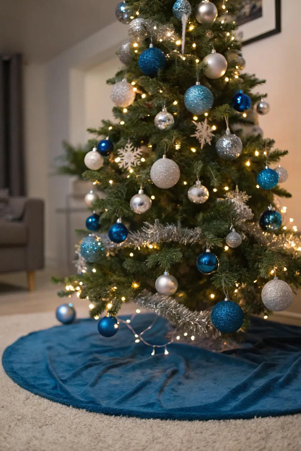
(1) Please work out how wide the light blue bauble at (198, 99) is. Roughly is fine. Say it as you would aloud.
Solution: Eight centimetres
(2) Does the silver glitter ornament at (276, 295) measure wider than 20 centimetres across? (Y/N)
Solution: N
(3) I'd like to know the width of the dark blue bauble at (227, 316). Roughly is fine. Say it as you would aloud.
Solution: Eight centimetres
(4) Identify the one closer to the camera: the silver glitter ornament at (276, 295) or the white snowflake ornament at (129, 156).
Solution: The silver glitter ornament
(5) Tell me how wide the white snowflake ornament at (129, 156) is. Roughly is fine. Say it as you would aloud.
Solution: Eight centimetres
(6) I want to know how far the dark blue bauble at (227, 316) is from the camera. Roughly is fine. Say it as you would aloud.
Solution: One hundred sixty-one centimetres
